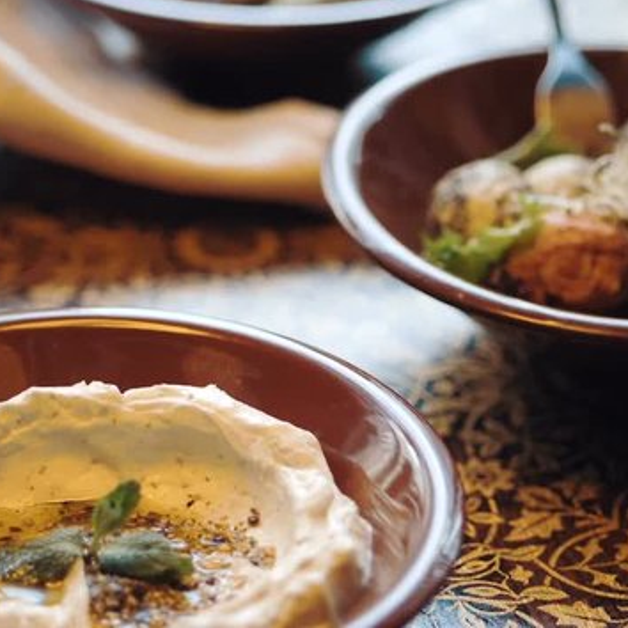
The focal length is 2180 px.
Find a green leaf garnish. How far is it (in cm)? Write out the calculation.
Position in the image: (479, 247)
Opposite edges: (431, 263), (540, 224)
Apparent size = sqrt((540 - 431)**2 + (263 - 224)**2) = 116 px
Real size ~ 3.5 cm
Depth = focal length * real size / apparent size = 2180 * 3.5 / 116 = 65.8 cm
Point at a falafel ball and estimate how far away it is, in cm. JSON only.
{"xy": [573, 263], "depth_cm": 64.8}
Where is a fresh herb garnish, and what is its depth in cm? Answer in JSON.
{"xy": [102, 547], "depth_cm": 53.7}
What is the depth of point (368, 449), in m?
0.559
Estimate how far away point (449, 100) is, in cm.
76.9
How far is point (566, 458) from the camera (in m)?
0.652
